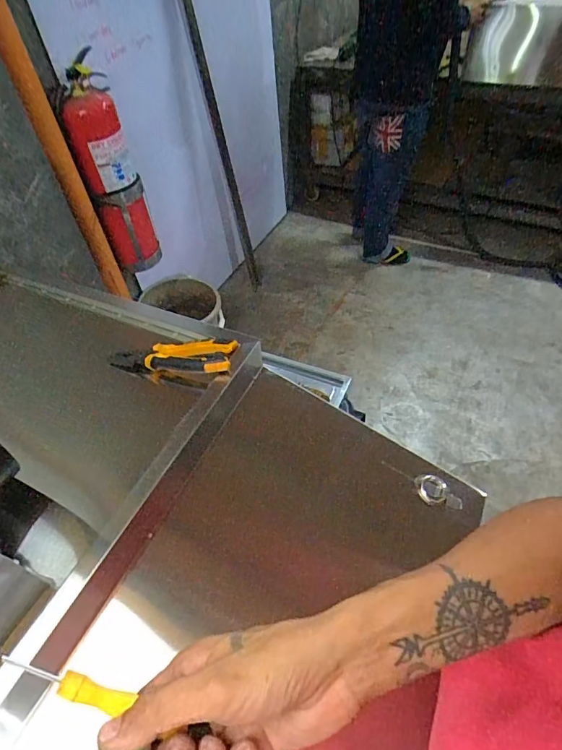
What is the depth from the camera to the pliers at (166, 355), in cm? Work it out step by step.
Opposite edges: (111, 357), (230, 357)
Real size across the line of sight: about 14.8 cm
Size in the image = 230 - 111 = 119 px
Focal length: about 440 px
Distance = focal length * real size / size in the image = 440 * 14.8 / 119 = 54.7 cm
